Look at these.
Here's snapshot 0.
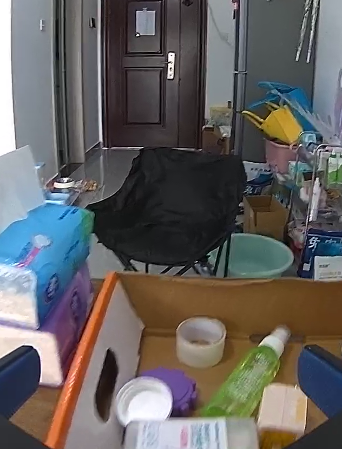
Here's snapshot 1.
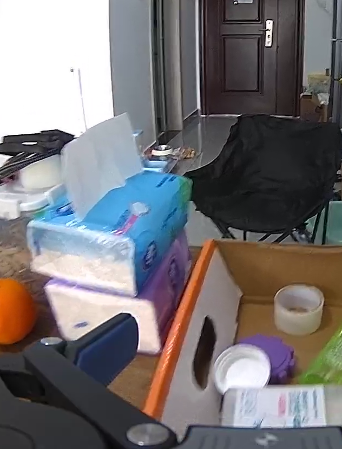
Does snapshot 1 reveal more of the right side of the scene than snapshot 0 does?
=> no
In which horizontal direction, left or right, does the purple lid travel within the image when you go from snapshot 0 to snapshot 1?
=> right
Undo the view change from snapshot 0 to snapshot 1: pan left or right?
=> right
